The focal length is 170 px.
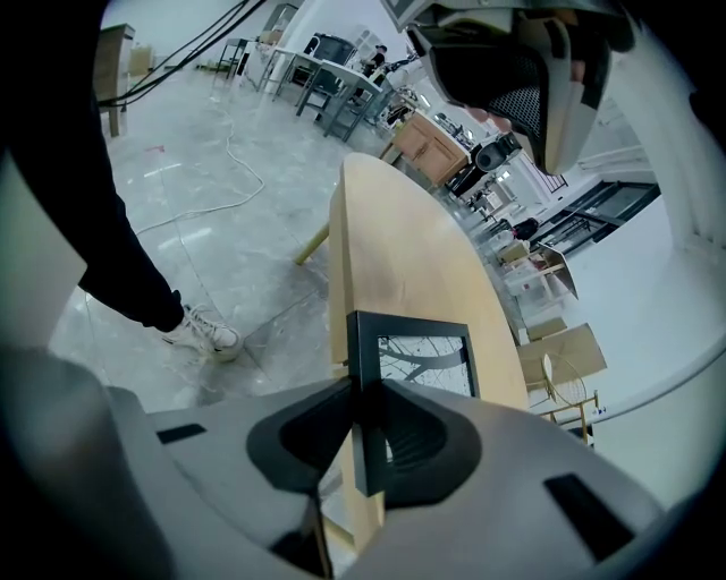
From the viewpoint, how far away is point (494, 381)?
221 millimetres

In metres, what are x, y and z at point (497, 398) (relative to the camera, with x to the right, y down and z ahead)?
(0.207, 0.167, 0.207)

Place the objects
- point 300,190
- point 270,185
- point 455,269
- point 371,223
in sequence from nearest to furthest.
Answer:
point 371,223
point 455,269
point 270,185
point 300,190

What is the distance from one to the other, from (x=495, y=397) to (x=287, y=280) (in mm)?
668

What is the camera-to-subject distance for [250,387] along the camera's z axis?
0.392 m

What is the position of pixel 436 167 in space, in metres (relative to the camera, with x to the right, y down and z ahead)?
(0.576, -1.063, 1.183)

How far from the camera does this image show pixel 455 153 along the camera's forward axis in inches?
41.08

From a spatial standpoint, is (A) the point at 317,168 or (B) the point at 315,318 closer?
(B) the point at 315,318

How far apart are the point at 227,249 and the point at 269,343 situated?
37.2cm

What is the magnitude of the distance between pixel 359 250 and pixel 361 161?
28.1 centimetres

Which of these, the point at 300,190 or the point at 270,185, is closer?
the point at 270,185

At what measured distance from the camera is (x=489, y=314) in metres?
0.331

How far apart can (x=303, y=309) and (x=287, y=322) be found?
75 mm

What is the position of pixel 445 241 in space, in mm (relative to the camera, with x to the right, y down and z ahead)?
(174, -116, 354)

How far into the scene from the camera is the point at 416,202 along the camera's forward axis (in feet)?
1.236

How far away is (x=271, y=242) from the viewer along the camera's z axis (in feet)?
2.045

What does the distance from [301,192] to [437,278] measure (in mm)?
962

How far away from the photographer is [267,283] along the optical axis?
548mm

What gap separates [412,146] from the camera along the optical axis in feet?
3.898

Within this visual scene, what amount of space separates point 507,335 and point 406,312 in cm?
38.8

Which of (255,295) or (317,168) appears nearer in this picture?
(255,295)

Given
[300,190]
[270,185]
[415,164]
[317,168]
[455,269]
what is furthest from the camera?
[415,164]

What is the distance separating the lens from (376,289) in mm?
158
